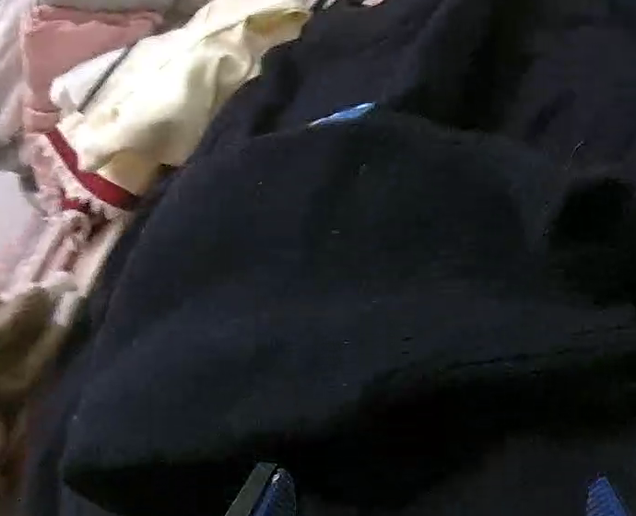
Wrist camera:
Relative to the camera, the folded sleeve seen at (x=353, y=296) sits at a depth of 0.154 m.
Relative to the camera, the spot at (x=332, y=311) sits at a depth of 0.152 m.
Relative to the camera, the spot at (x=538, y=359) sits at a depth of 0.115 m.
